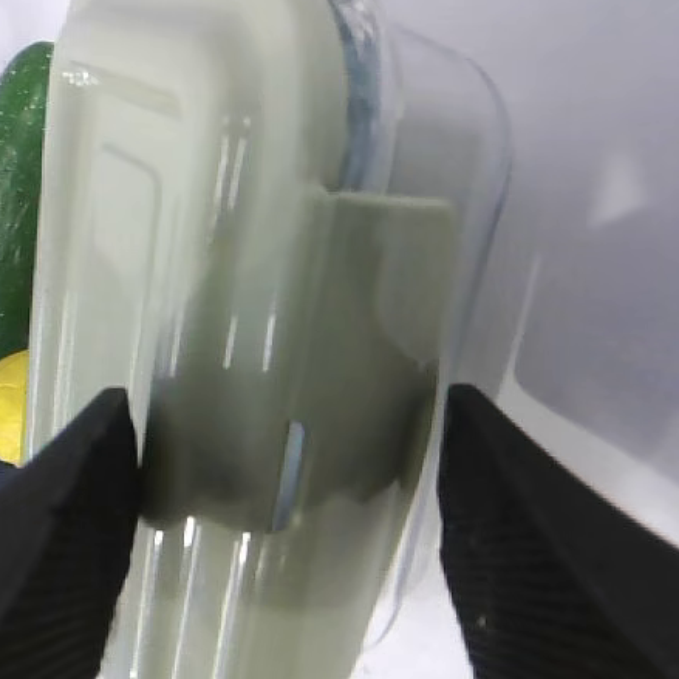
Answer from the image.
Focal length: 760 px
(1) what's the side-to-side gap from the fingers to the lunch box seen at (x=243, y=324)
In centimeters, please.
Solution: 0.5 cm left
